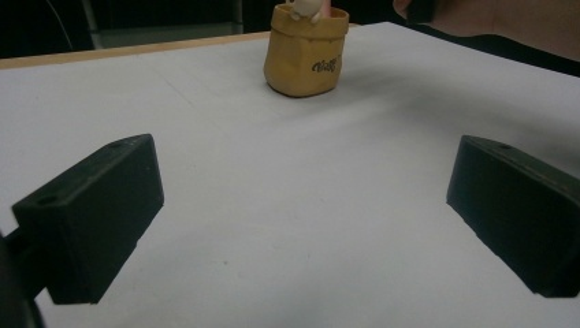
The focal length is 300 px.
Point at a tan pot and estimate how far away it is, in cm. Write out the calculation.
Location: (302, 64)
Opposite edges: (298, 95), (310, 23)
Span in pixels = sqrt((310 - 298)^2 + (95 - 23)^2) = 73 px
True span: about 6.9 cm
Distance from the camera = focal length * true span / span in pixels = 300 * 6.9 / 73 = 28.4 cm
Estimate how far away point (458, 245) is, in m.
0.174
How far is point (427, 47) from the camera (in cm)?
52.9
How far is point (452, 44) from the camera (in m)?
0.567
